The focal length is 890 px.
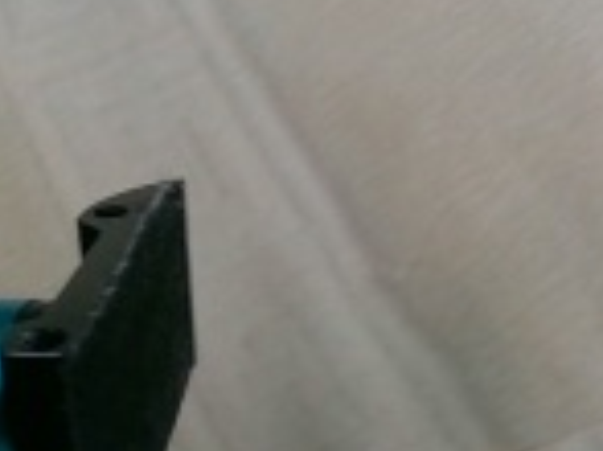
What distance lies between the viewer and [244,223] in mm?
165

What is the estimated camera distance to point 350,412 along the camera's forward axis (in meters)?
0.149

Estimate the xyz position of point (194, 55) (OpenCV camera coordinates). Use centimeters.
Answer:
(-2.2, -3.5, 18.3)

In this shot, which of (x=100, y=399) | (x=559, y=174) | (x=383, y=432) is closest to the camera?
(x=100, y=399)

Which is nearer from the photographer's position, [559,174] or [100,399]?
[100,399]

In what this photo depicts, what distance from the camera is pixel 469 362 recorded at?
15.3cm

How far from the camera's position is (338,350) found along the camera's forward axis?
154 mm

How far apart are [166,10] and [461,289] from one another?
0.086m

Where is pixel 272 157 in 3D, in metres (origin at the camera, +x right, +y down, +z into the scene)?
(-0.005, -0.013, 0.171)

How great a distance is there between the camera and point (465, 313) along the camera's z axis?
0.157 m

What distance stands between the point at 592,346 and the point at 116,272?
0.332 ft

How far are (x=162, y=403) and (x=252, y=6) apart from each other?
0.389 feet

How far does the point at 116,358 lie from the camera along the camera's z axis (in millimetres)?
78

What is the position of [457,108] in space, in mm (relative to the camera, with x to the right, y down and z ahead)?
(31, -23, 178)

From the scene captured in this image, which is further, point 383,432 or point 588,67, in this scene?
point 588,67

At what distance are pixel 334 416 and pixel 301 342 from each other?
14 mm

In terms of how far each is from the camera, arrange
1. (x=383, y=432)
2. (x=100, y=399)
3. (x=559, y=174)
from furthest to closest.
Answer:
(x=559, y=174), (x=383, y=432), (x=100, y=399)

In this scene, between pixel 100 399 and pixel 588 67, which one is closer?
pixel 100 399

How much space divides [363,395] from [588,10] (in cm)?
9.9

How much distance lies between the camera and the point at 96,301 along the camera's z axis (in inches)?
3.00

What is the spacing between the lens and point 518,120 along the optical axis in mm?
176

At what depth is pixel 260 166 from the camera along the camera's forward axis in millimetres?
170
